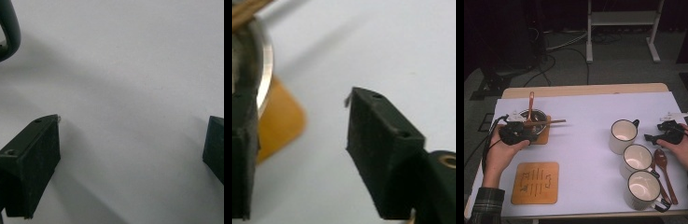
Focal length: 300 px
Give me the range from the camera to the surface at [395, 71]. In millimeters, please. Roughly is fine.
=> 224
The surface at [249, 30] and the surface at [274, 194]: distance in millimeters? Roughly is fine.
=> 95
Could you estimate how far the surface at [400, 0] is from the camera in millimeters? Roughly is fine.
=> 253
